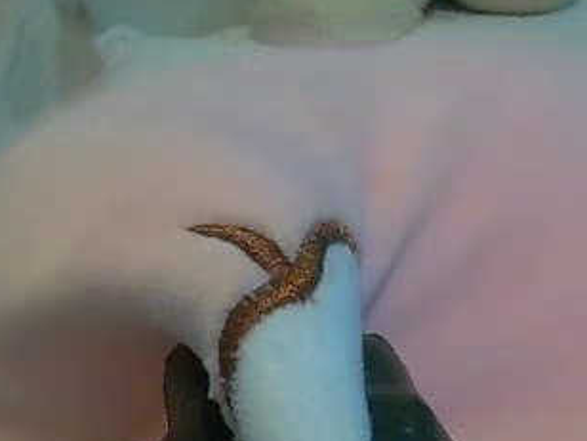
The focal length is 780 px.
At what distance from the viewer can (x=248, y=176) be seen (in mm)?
88

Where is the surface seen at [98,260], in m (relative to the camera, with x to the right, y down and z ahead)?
(-0.022, 0.005, 0.087)

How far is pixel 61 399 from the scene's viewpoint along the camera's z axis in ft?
0.369

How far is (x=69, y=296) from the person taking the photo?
0.300 feet

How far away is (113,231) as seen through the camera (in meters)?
0.088

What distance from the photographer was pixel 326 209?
0.264 feet

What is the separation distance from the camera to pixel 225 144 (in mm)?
100

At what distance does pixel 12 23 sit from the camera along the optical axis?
54.3 cm

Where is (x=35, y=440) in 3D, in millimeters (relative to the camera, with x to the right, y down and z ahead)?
(-44, 37, 125)

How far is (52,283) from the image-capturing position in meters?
0.095

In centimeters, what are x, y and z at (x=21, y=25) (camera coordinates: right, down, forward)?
(-20.0, -14.2, 56.7)

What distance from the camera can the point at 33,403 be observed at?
0.119 meters
